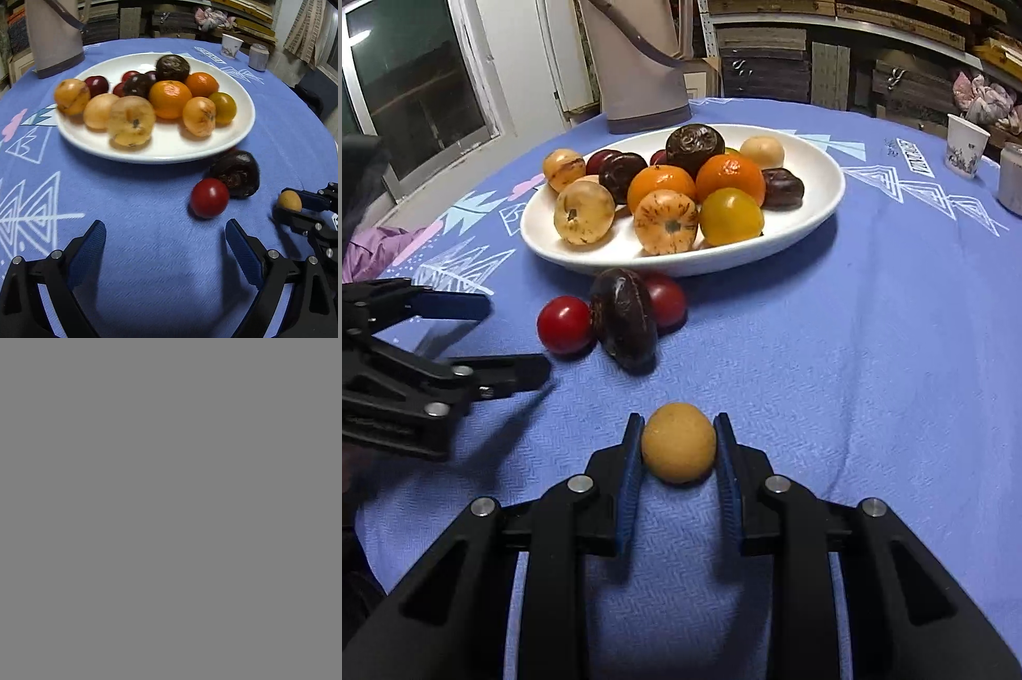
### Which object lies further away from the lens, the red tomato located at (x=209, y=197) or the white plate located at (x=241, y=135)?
white plate

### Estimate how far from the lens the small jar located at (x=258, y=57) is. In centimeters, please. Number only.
35.7

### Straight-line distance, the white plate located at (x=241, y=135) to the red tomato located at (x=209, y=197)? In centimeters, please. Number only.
7.0

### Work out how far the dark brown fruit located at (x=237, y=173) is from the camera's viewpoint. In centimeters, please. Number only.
11.8

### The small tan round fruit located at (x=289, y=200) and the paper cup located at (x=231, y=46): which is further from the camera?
paper cup

